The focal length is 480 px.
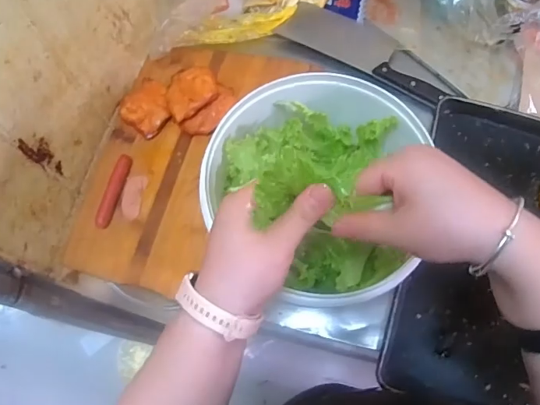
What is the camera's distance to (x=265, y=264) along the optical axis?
31.8cm

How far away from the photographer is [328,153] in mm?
543

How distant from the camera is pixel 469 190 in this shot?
0.28 meters

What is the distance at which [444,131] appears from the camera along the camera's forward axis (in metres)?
0.60

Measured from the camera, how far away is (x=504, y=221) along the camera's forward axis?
0.26 metres

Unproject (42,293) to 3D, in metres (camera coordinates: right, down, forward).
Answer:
(-0.322, 0.125, 0.614)

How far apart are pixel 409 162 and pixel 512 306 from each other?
0.389 feet

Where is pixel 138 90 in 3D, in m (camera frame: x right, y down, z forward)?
(-0.199, -0.171, 0.695)

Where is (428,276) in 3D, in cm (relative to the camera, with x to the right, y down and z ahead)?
(19.3, 9.0, 55.8)

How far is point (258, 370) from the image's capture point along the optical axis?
49.76 inches

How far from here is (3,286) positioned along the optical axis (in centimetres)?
51.9

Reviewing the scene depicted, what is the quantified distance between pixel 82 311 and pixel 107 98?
33.0cm

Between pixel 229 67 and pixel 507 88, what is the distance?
0.41 m

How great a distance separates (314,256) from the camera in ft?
1.55

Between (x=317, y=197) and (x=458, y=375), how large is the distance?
13.37 inches

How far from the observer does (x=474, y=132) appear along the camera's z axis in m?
0.60
